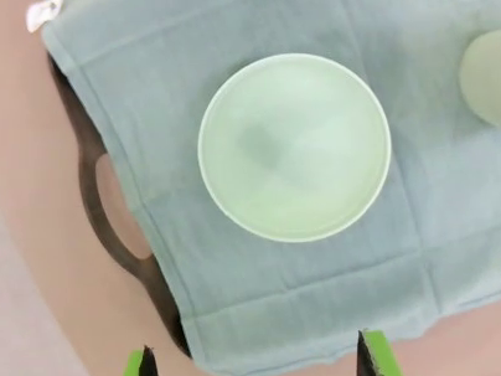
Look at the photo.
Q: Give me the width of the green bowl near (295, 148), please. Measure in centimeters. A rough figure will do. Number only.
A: 11
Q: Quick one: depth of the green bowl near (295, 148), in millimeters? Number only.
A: 305
